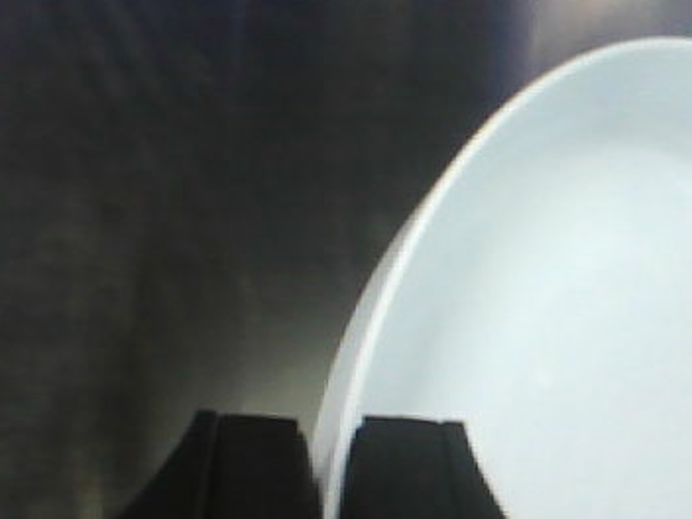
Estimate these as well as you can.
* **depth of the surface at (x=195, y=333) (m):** 0.232
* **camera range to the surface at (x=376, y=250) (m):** 0.258
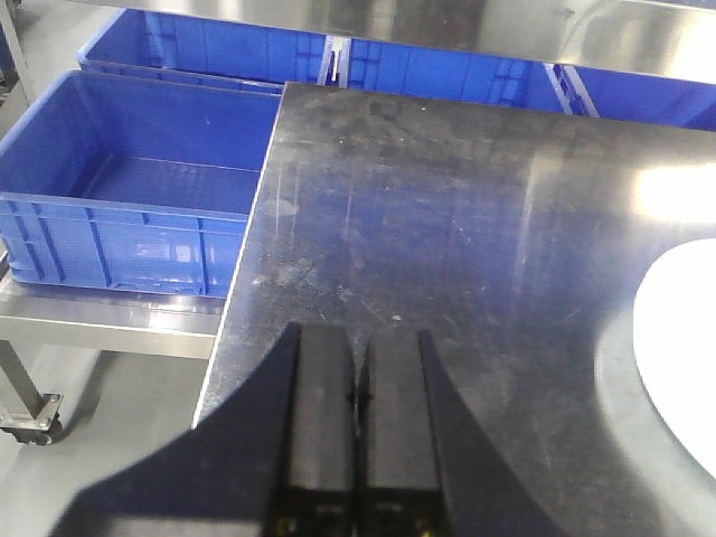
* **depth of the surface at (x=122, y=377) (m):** 1.186
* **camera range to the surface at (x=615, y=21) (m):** 0.443
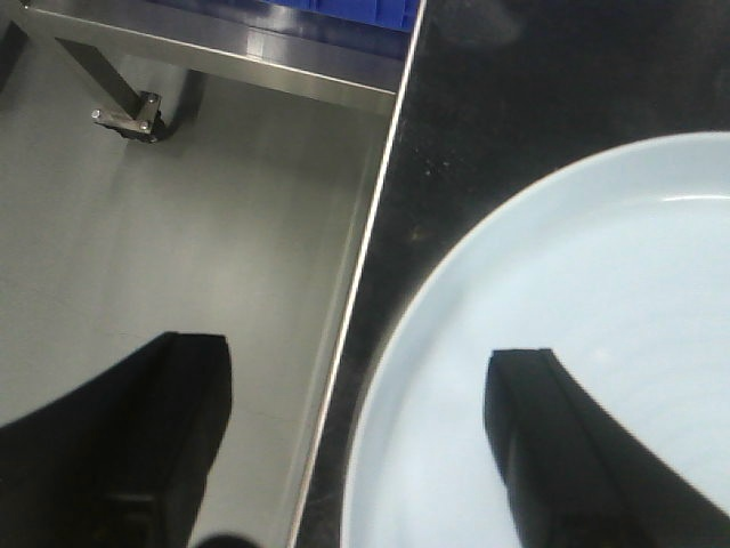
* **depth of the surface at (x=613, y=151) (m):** 0.140
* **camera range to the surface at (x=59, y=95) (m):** 1.063
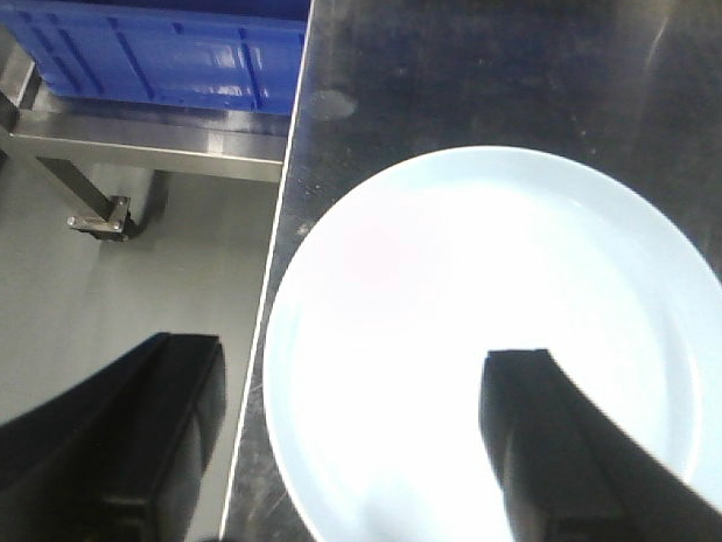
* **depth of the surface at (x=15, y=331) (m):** 1.067
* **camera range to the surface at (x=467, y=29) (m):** 0.301
